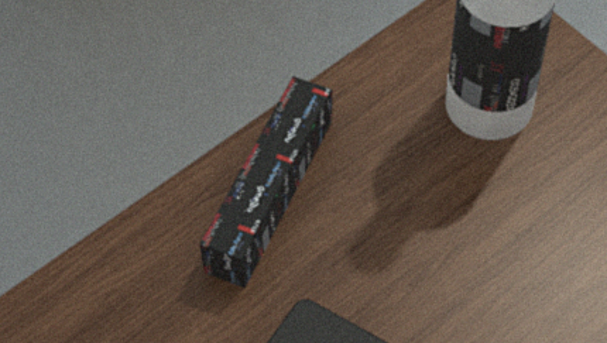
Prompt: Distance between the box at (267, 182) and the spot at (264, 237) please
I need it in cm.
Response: 4.4

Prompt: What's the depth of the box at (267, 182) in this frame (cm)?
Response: 109.6

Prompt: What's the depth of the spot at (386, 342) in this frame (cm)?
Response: 106.0

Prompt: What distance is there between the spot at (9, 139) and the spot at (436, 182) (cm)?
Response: 112.9

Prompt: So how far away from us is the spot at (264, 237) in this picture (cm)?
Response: 110.2

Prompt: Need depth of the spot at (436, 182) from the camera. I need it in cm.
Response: 114.8

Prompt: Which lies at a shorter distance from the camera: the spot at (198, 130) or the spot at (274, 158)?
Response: spot at (274, 158)

